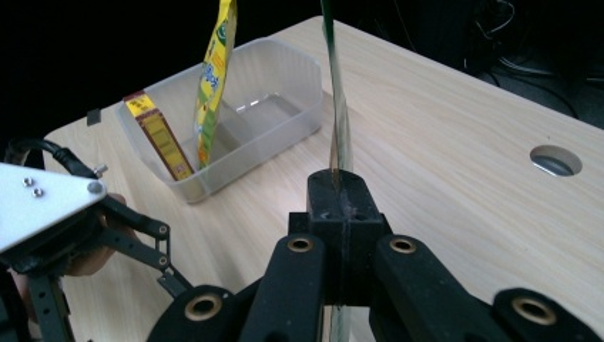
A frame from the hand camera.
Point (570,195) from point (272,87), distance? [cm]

About 40.6 centimeters apart.

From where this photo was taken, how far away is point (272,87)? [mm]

Roughly 501 millimeters from the viewpoint.

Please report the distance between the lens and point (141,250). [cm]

Its depth is about 21.4 centimeters.

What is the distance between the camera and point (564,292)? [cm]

Its depth is about 25.9 centimeters.

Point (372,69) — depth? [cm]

Looks like 53.0 centimeters.

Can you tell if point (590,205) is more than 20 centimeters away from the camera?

yes

